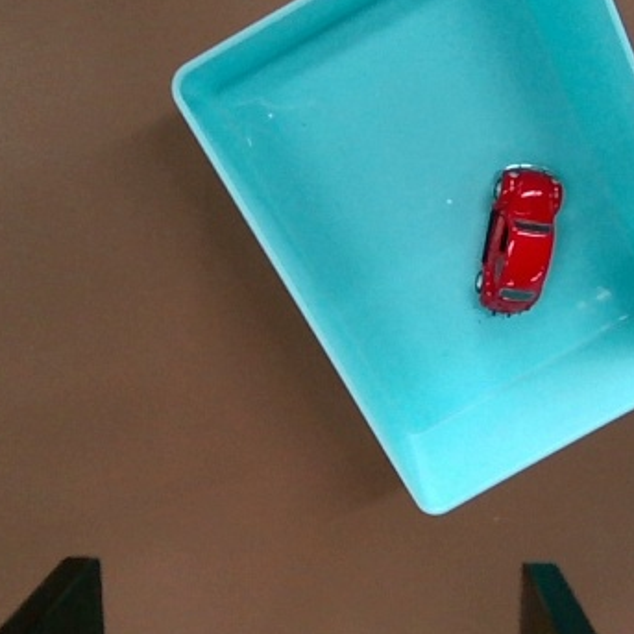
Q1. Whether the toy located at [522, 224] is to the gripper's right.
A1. Yep

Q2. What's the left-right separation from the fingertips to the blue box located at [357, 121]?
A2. Roughly 0.9 centimetres to the right for the blue box.

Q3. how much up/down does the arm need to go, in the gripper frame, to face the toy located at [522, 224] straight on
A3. Around 8.5 centimetres up, I think.

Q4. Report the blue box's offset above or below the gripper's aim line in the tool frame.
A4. Moving 15.0 centimetres up aligns it.

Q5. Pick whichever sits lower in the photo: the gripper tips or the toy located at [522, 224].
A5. The gripper tips are lower in the photo.

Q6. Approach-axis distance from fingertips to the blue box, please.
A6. 30.9 centimetres ahead.

